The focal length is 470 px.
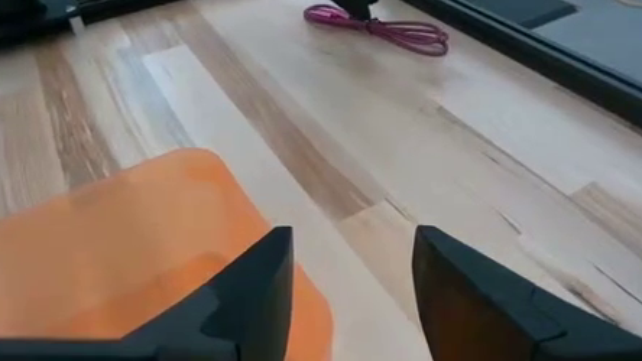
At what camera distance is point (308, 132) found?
345 mm

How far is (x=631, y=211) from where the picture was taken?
27.9cm

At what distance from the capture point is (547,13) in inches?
92.10

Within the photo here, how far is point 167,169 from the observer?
8.78 inches

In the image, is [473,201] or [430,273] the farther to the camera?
[473,201]

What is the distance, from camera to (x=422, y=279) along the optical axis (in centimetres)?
9.8

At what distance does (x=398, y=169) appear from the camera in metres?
0.312

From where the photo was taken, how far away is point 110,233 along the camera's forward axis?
0.229 m

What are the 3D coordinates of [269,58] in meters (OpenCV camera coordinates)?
(-0.047, -0.111, 0.426)

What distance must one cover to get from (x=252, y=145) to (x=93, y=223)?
13.7cm

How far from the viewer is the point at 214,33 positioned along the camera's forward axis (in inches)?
18.42

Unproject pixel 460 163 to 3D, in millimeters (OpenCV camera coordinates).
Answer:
(92, -11, 313)

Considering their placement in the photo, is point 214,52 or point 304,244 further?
point 214,52

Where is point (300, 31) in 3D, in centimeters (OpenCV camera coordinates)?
(-2.1, -14.8, 46.2)

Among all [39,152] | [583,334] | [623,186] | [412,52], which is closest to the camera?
[583,334]

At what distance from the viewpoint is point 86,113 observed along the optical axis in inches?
14.66

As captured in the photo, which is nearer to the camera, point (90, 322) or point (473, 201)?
point (90, 322)

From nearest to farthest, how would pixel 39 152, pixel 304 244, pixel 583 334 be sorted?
pixel 583 334
pixel 304 244
pixel 39 152

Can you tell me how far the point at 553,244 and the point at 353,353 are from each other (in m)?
0.128

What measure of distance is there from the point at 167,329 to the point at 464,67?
1.268 ft

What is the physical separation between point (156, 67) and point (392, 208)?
264mm

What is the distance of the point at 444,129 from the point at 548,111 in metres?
0.081

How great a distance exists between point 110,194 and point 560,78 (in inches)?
13.37
